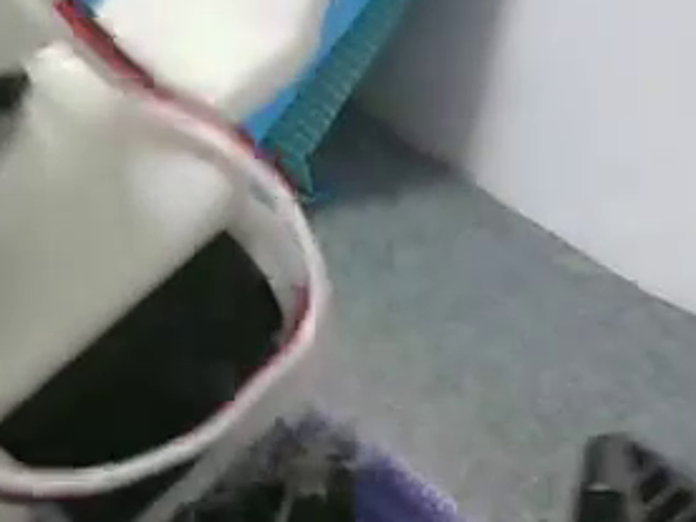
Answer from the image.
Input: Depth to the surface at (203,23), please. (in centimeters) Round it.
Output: 14 centimeters
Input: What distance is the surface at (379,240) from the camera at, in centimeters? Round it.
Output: 59 centimeters
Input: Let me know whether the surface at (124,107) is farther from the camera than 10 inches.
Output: No
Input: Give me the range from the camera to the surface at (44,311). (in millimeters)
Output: 120 millimeters
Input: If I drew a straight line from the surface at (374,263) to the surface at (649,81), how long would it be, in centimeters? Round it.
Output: 16 centimeters
